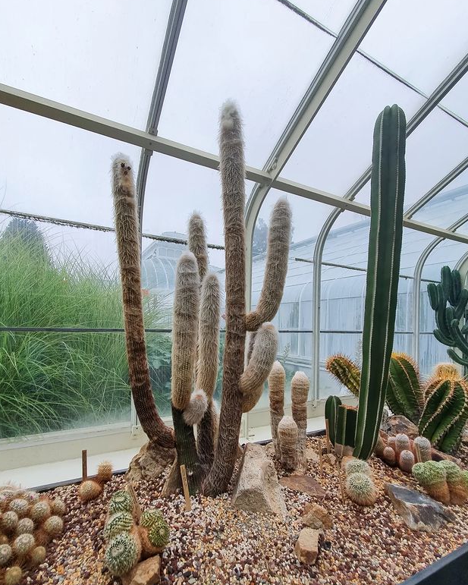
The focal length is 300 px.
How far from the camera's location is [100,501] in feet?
4.01

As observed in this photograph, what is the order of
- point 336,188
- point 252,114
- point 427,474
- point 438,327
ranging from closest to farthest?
point 427,474, point 252,114, point 336,188, point 438,327

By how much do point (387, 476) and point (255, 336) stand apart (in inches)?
36.5

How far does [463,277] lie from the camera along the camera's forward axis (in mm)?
5037

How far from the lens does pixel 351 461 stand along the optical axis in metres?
1.31

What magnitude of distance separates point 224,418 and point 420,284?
4.46 metres

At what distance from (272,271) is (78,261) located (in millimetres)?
1617

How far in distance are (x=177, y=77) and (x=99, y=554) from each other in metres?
2.20

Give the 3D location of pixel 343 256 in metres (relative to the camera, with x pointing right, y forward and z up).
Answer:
(1.31, 3.63, 0.43)

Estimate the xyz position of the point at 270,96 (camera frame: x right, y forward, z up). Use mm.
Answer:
(245, 2039, 1311)

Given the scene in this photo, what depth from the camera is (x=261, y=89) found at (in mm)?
1998

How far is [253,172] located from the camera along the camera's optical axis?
223cm

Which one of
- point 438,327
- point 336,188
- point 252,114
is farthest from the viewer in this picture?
point 438,327

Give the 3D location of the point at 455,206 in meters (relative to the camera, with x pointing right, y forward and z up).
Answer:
(2.64, 3.59, 1.03)

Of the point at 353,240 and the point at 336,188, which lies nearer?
the point at 336,188

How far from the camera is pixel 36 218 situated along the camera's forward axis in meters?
2.05

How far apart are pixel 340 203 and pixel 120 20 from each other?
2022 mm

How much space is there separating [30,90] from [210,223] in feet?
4.44

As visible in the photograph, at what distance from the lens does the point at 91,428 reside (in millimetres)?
2230

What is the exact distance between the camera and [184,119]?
1.92 meters

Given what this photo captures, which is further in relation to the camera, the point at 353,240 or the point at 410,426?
the point at 353,240

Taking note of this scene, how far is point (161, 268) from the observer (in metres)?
2.50

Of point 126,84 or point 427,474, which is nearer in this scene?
point 427,474
